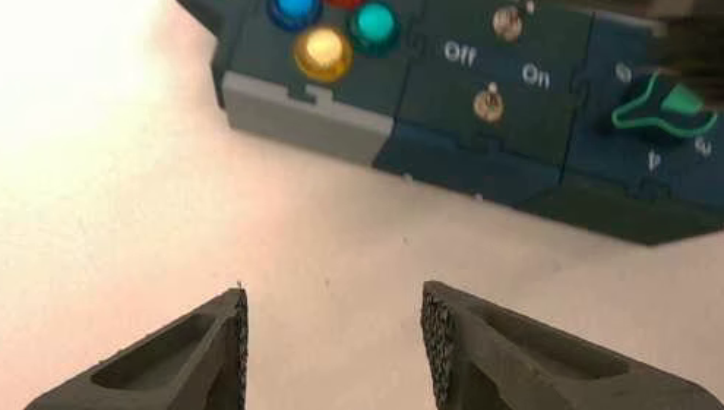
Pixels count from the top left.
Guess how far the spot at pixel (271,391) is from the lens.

408 mm

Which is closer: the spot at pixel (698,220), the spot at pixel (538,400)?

the spot at pixel (538,400)

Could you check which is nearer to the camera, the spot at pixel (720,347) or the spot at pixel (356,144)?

the spot at pixel (356,144)

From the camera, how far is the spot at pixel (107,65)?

431 mm

